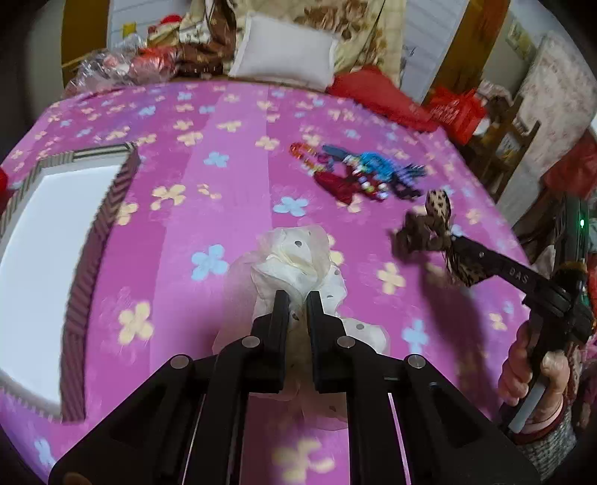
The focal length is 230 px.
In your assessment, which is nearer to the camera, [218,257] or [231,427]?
[231,427]

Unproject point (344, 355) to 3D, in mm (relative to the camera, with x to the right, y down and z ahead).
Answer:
(17, 38, 70)

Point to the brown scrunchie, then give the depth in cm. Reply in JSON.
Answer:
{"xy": [421, 231], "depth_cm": 23.0}

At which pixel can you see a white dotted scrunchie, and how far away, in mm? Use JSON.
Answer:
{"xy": [294, 257], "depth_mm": 134}

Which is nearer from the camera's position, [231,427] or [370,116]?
[231,427]

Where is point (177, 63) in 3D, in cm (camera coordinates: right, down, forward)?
(-43.5, -66.6, 56.3)

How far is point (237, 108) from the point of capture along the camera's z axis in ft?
1.370

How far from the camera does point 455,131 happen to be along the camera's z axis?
0.865m

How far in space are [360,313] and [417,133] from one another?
683 mm

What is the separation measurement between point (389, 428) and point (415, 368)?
27 millimetres

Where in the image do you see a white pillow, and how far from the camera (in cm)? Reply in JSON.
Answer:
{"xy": [287, 52], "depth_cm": 65.4}

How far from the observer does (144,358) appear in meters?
0.141

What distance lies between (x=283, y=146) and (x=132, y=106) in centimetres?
39.8

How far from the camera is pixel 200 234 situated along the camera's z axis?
0.223 m

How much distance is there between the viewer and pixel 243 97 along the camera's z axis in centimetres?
46.5

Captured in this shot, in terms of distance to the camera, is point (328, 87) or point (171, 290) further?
point (328, 87)

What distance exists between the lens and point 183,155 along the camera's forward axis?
0.290 m

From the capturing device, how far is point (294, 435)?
0.441 ft

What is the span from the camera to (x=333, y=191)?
303mm

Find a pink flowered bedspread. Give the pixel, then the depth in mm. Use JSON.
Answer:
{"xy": [231, 156], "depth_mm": 310}

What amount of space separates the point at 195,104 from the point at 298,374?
527mm

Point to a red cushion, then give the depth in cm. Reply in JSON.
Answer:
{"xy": [377, 93], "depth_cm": 63.9}
